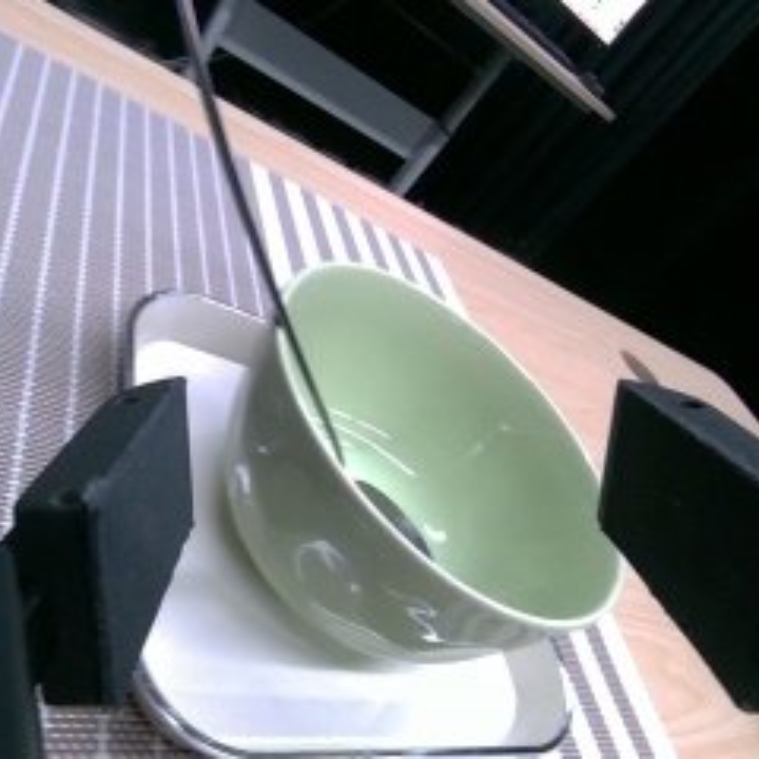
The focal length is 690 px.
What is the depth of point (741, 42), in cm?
136.9
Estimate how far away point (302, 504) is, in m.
0.153
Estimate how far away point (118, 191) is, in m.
0.291
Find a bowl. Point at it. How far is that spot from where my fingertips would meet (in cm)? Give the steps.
Where the fingertips would meet: pixel (401, 419), depth ~ 11.2 cm
Bowl: pixel (456, 472), depth ~ 24.3 cm
Ahead = object depth - fingertip depth = 24.3 - 11.2 = 13.1 cm
Right of the fingertips ~ 3.2 cm
Down from the fingertips ~ 2.7 cm
Distance = sqrt(ahead**2 + right**2 + down**2) = sqrt(13.1**2 + 3.2**2 + 2.7**2) = 13.8 cm
